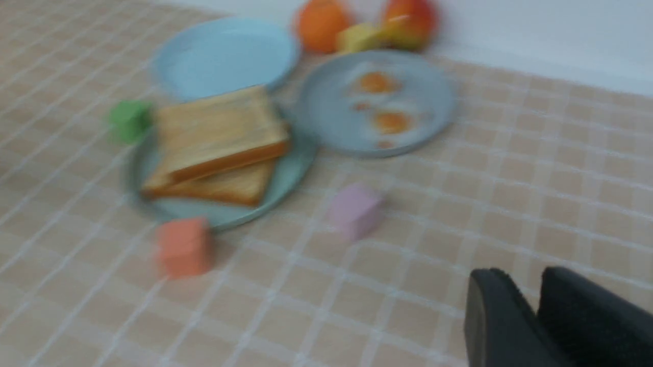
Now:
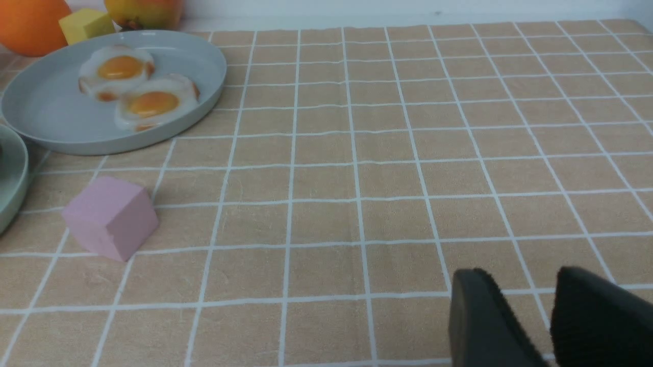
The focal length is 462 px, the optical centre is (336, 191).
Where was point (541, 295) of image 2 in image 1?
out of view
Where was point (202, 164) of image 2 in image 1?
[416, 183]
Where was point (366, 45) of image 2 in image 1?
[583, 104]
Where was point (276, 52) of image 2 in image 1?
[497, 92]
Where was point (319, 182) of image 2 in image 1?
[500, 227]
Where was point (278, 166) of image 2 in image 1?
[468, 201]
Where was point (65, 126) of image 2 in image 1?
[330, 124]
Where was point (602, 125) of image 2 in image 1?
out of view
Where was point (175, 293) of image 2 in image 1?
[381, 276]
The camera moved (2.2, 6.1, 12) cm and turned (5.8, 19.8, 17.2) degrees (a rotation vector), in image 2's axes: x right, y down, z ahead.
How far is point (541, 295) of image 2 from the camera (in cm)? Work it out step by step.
Same point in image 1: out of view, so can't triangulate
Estimated depth ≈ 26.4 cm
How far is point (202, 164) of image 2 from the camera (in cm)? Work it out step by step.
Same point in image 1: (416, 183)
Lens distortion: small
With the camera's turn undone = (416, 183) rotated by (-5.8, -19.8, -17.2) degrees = (258, 230)
Parallax in y = 230 - 164 = 66 px
Pixels from centre = 230 - 191 = 39 px
Depth = (focal length · move down - pixels from centre · move ahead) / parallax = (462 · 6.1 - 39 · 12) / 66 = (2818.2 - 468) / 66 = 2350.2 / 66 = 35.6 cm
